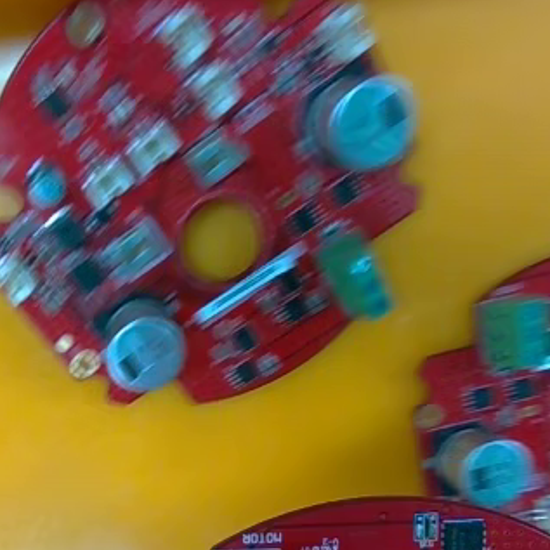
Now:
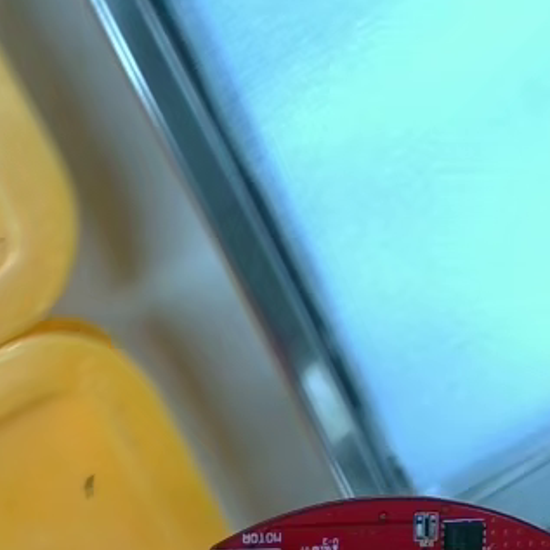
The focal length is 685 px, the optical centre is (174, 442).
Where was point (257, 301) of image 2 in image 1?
out of view
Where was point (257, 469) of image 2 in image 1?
out of view
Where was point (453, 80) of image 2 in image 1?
out of view
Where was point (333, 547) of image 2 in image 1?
moved
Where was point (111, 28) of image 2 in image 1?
out of view
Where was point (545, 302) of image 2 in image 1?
out of view
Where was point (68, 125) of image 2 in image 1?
out of view
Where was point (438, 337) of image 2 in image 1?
out of view
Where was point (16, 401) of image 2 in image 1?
out of view
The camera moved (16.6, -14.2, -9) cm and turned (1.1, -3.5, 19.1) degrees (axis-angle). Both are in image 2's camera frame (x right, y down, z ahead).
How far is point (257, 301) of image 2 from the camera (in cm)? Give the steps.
In image 1: out of view, so can't triangulate
Depth by eye ≈ 21.5 cm
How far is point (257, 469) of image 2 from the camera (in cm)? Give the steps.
In image 1: out of view, so can't triangulate
Depth by eye ≈ 24.4 cm
